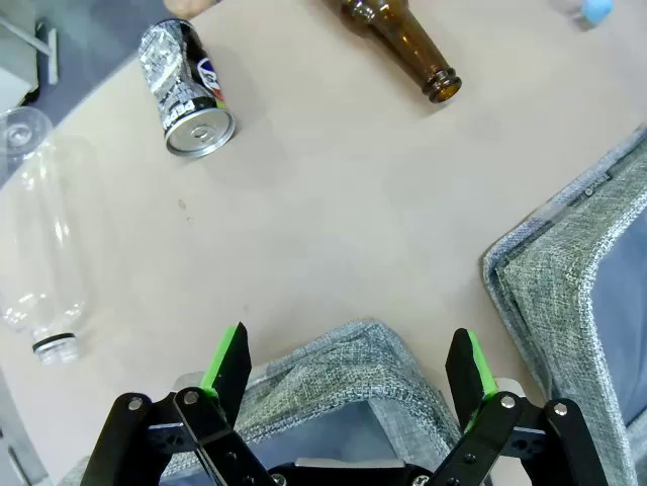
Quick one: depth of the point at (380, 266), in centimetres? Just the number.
23.9
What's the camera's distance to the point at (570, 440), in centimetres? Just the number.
7.1
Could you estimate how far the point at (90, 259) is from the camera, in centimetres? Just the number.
27.5
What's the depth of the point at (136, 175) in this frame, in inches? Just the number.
10.8
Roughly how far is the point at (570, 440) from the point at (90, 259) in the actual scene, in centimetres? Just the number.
33.9
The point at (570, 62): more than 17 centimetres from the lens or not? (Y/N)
Y
